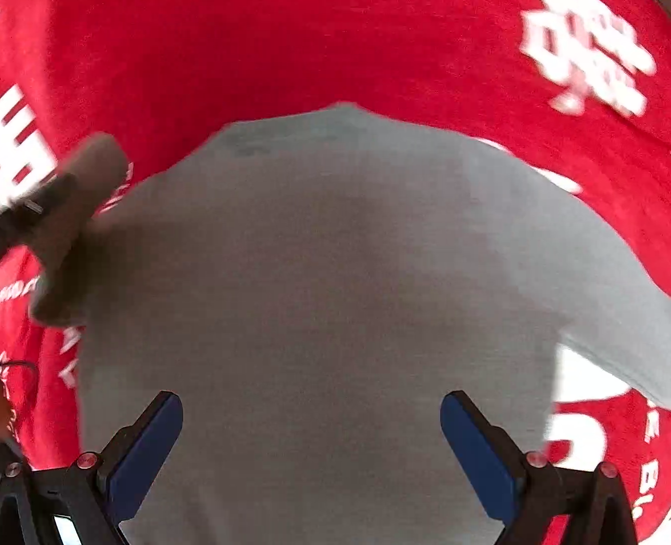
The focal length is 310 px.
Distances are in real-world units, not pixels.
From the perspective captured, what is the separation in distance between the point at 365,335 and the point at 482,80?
0.263 m

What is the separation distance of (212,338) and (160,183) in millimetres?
202

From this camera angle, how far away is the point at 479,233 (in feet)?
0.711

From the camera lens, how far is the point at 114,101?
244 millimetres

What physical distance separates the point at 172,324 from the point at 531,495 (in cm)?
25.4

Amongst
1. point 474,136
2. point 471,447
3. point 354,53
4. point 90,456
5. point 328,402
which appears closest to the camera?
point 90,456

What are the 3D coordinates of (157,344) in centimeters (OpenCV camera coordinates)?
(-14.8, 5.7, 21.9)

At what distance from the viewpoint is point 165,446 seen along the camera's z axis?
8.1 centimetres

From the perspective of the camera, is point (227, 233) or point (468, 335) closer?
point (468, 335)

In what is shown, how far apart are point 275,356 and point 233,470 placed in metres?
0.090

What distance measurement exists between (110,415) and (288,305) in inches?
7.91

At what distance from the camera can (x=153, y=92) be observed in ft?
0.806

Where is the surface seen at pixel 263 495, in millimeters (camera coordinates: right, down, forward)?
(-47, 151, 164)

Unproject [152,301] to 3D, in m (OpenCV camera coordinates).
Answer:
(-0.160, 0.023, 0.234)

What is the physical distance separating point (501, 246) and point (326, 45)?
0.222 m

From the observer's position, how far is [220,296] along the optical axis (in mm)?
225

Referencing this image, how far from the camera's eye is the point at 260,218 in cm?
24.8

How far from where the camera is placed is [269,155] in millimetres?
279

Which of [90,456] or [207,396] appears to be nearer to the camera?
[90,456]

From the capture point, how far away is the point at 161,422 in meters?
0.082

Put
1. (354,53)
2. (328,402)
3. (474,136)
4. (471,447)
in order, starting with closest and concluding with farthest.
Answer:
(471,447), (328,402), (354,53), (474,136)

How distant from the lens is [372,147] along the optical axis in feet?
0.859

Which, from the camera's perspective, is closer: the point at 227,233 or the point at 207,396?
the point at 207,396
